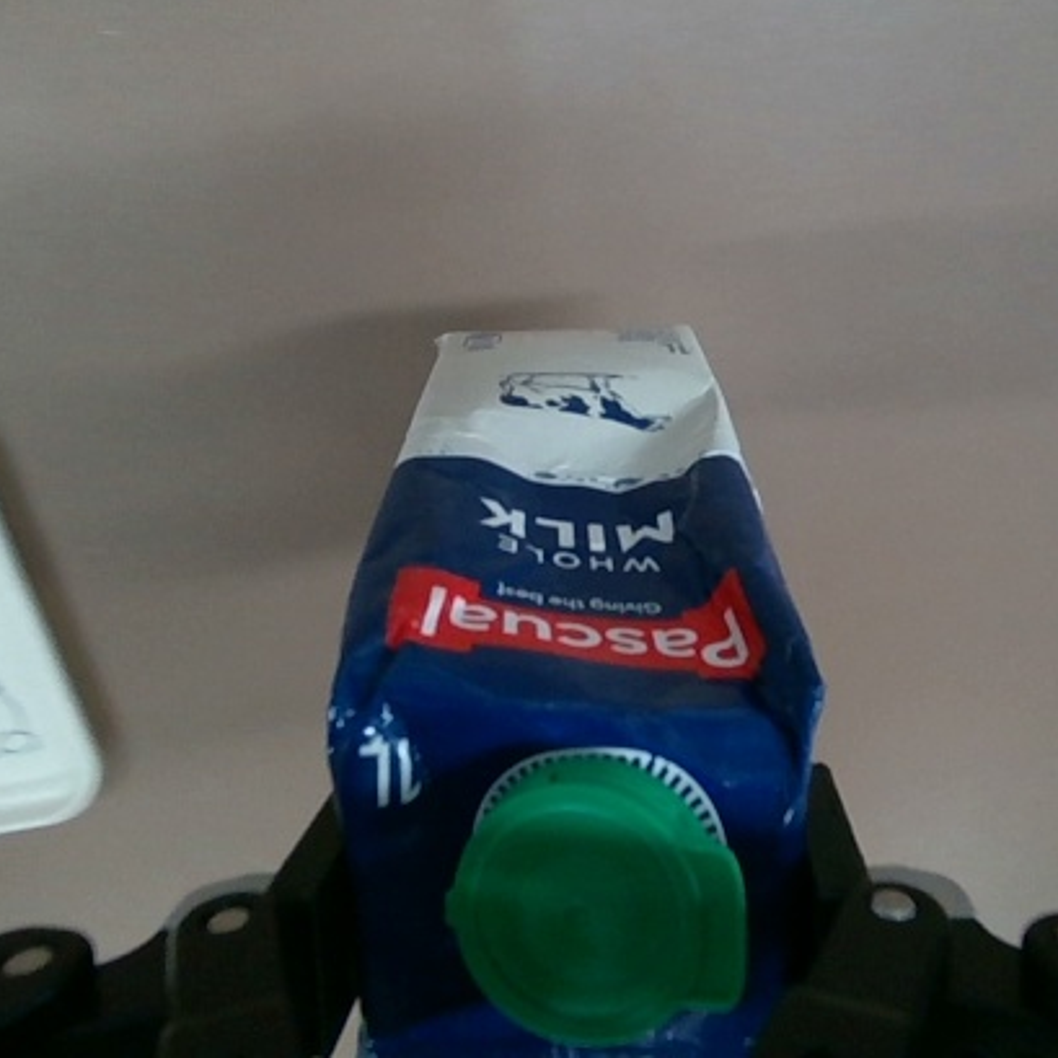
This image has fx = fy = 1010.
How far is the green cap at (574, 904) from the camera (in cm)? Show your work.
Physical size: about 3.1 cm
Edges: (460, 942), (731, 854)
Size in pixels = sqrt((731 - 460)^2 + (942 - 854)^2) = 285 px
Depth = focal length * physical size / size in pixels = 1010 * 3.1 / 285 = 11.0 cm
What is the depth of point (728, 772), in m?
0.112
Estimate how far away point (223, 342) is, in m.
0.420
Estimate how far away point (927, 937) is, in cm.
10.7
